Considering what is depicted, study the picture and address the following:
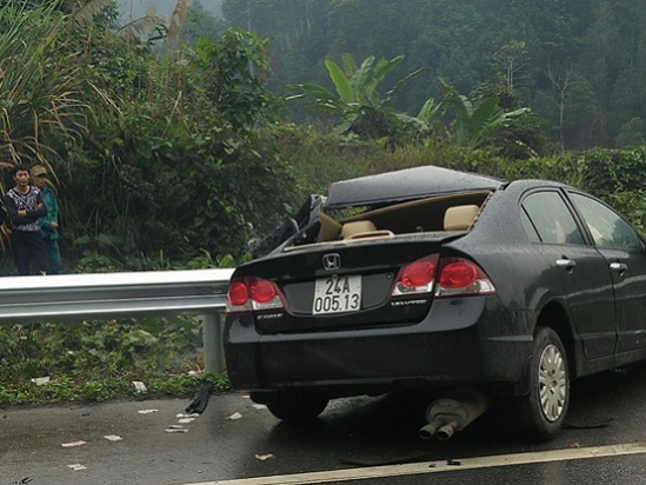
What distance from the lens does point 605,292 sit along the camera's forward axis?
6323mm

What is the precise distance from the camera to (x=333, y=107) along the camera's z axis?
24970mm

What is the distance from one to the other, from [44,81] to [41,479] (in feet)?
25.4

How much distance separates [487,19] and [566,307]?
45453 millimetres

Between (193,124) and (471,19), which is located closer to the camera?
(193,124)

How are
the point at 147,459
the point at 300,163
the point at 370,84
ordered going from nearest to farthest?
the point at 147,459 → the point at 300,163 → the point at 370,84

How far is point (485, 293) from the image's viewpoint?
17.0ft

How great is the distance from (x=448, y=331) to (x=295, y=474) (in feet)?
3.23

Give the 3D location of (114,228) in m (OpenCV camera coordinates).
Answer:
(-2.35, -0.15, 12.16)

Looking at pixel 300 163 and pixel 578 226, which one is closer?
pixel 578 226

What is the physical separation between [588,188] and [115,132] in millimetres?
10629

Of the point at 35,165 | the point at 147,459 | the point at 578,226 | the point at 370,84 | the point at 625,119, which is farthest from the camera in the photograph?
the point at 625,119

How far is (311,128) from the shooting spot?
1887 centimetres

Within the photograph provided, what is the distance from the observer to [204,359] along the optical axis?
7.65m

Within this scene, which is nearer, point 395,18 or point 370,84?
point 370,84

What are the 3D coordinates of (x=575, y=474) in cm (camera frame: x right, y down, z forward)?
(113, 103, 481)

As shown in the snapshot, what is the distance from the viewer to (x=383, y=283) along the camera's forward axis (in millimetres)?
5321

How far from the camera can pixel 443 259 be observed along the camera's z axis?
5.22 metres

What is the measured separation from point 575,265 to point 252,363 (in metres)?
1.90

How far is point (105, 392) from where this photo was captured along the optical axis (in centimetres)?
717

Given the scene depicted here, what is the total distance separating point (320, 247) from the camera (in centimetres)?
555

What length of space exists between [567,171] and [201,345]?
12898 millimetres

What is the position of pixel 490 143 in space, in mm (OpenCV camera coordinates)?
(3738, -2225, 24155)
